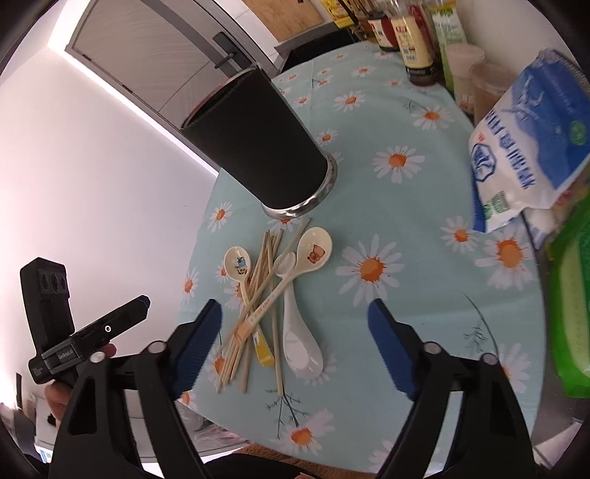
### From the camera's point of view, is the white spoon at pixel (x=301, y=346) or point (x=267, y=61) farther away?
For point (x=267, y=61) versus the white spoon at pixel (x=301, y=346), the deeper object is point (x=267, y=61).

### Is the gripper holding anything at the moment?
No, it's holding nothing

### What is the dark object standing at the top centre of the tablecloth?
A black cylindrical container

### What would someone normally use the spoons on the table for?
Eating or stirring food

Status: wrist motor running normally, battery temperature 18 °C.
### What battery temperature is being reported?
18 °C

